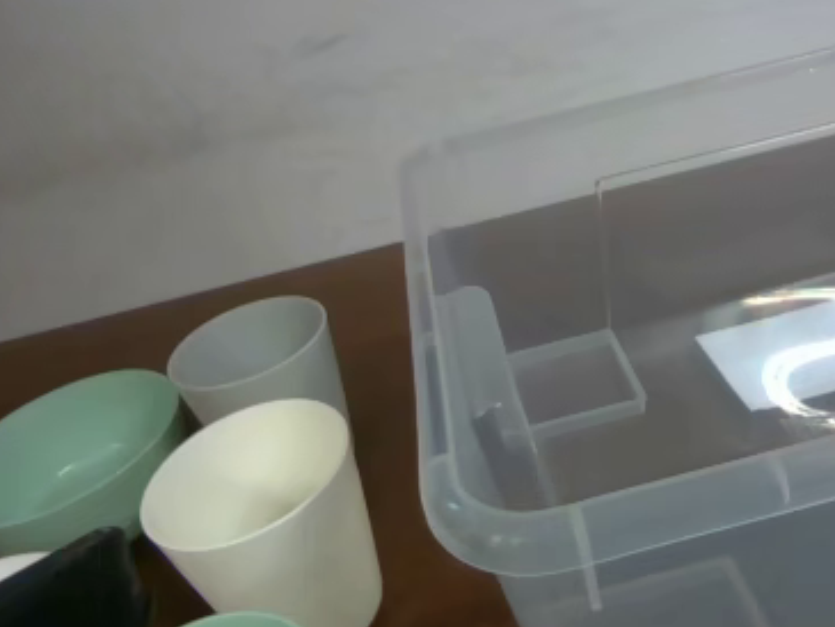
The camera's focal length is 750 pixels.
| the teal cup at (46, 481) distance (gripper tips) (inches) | 16.4 |
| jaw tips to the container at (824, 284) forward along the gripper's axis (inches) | 12.9 |
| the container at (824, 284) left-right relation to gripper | right |
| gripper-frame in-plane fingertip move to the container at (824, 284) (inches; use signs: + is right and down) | [7.4, 4.4] |
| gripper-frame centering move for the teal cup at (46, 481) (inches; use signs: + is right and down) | [-10.1, 7.9] |
